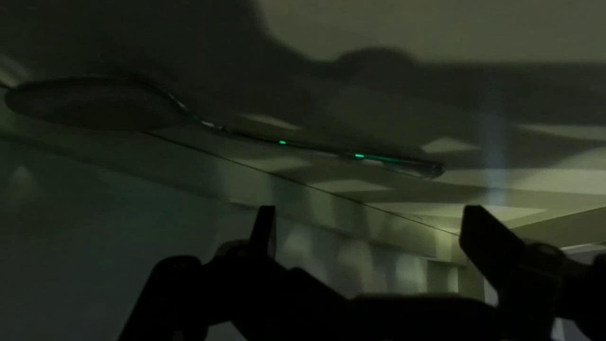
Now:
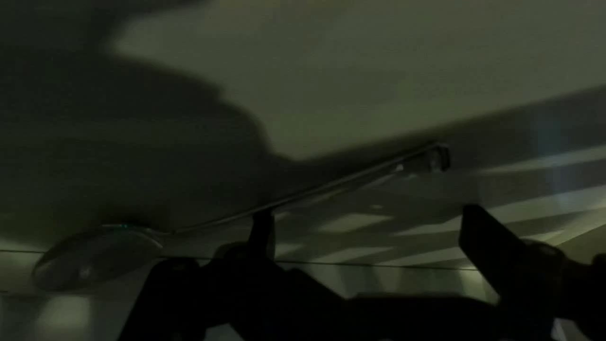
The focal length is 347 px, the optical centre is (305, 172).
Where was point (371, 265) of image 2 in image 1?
[361, 203]
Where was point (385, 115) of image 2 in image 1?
[485, 25]
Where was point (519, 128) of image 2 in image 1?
[590, 80]
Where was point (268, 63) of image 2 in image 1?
out of view
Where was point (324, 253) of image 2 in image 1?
[326, 177]
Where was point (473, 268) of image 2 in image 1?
[448, 230]
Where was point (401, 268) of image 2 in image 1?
[387, 213]
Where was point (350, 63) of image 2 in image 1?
out of view
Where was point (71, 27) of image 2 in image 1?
out of view
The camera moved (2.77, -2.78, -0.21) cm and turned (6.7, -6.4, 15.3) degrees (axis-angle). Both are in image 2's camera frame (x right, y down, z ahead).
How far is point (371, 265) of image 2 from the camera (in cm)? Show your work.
Same point in image 1: (361, 203)
Lens distortion: small
Corrected for the turn = (361, 203) rotated by (-6.7, 6.4, -15.3) degrees = (414, 223)
Shift in x = 414 − 371 = 43 px
Pixels from centre = 414 − 305 = 109 px
Depth = (focal length × move right − pixels from centre × move ahead) / shift = (347 × 2.77 − 109 × (-0.21)) / 43 = (961.19 − (-22.89)) / 43 = 984.08 / 43 = 22.9 cm
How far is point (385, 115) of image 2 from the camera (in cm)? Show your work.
Same point in image 1: (485, 25)
Lens distortion: small
Corrected for the turn = (485, 25) rotated by (-6.7, 6.4, -15.3) degrees = (485, 16)
Shift in x = 485 − 385 = 100 px
Pixels from centre = 485 − 305 = 180 px
Depth = (focal length × move right − pixels from centre × move ahead) / shift = (347 × 2.77 − 180 × (-0.21)) / 100 = (961.19 − (-37.8)) / 100 = 998.99 / 100 = 10.0 cm
